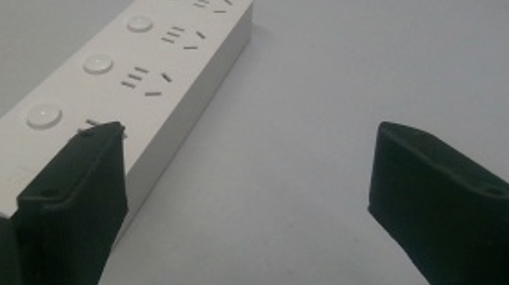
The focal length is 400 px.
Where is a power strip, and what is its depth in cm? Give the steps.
Location: (139, 80)
Edge pixels: (71, 57), (166, 166)
Size in the image = √((166 − 71)² + (166 − 57)²) = 145 px
Physical size ≈ 7.8 cm
Depth = focal length × physical size ÷ size in the image = 400 × 7.8 ÷ 145 = 21.5 cm
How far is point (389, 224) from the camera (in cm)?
9.1
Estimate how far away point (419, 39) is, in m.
0.297
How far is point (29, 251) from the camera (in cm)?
6.7
